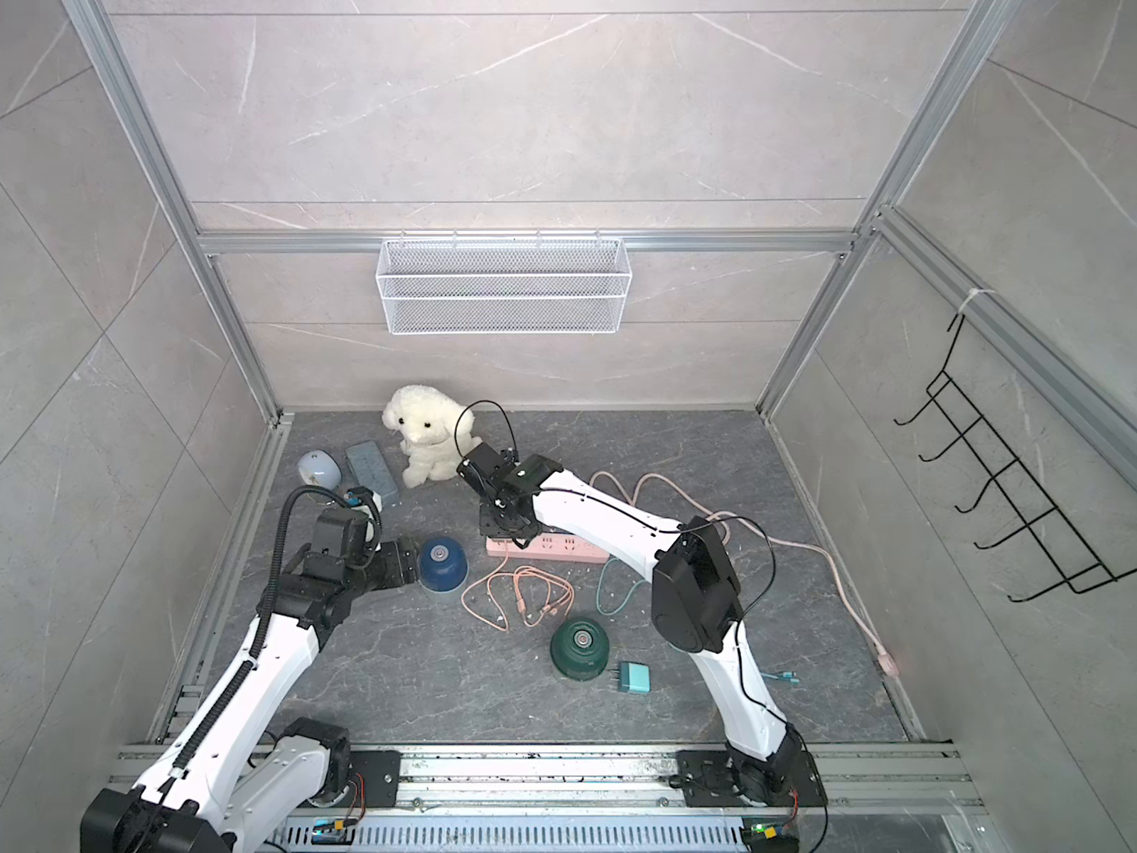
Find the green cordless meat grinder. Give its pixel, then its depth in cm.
(580, 647), 76.5 cm
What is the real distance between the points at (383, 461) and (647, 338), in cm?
62.5
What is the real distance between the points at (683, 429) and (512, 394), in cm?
40.8
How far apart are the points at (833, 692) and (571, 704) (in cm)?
42.2
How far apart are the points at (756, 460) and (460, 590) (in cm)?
72.2
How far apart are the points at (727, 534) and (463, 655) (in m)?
0.556
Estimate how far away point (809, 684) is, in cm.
83.6
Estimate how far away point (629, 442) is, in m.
1.172
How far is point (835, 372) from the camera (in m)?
1.050
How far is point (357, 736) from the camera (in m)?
0.797
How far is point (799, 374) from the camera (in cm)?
116.1
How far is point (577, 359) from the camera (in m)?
1.169
